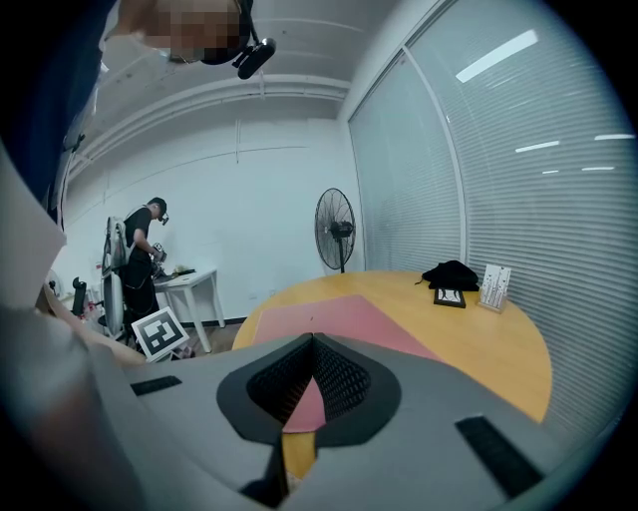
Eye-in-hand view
> Between the point at [199, 228] and the point at [364, 134], which is at greater depth? Format: JSON
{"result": "point at [199, 228]"}
> How far back from the lens is the point at [292, 263]? Measure in feet. Roughly is fine. Format: JSON
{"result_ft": 6}
> How much distance separates the camera from the point at [226, 263]? Measure in feet. Roughly is fine. Format: JSON
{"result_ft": 5}
> The point at [328, 148] — depth? Measure in feet. Roughly is fine. Format: JSON
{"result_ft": 5}
> I want to know how far the point at [334, 164] is from the camera. Measure in feet. Roughly is fine. Format: JSON
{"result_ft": 5}
> Could you estimate how far the point at [302, 268] is from the camera? Measure in feet. Roughly is fine. Format: JSON
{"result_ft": 6}
> Report the point-to-point distance between the point at [328, 148] and the point at [364, 134]. Measure in feet. Roughly is fine. Format: JSON
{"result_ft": 2}
